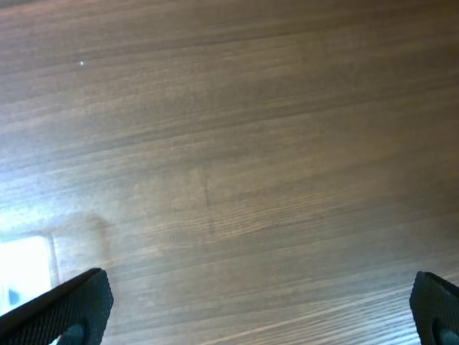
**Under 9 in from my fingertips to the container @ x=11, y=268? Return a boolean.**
False

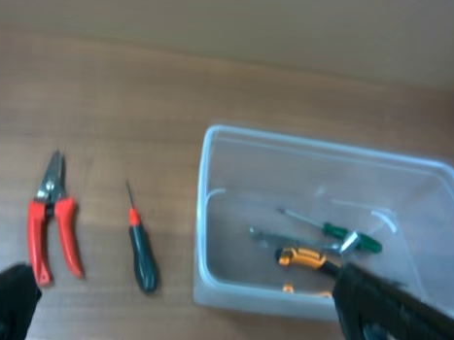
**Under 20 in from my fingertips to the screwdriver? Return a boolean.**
True

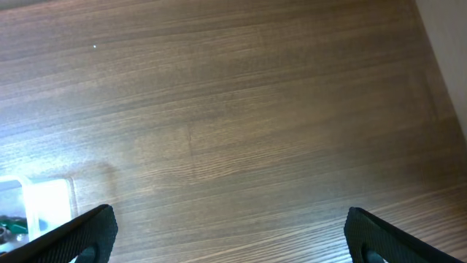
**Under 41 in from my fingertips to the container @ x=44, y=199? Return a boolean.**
True

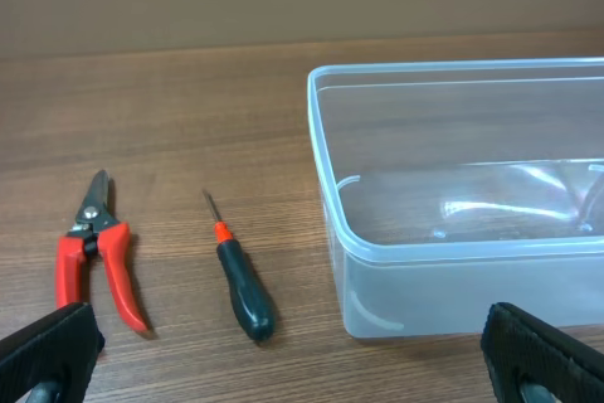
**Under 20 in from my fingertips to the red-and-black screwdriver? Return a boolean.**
True

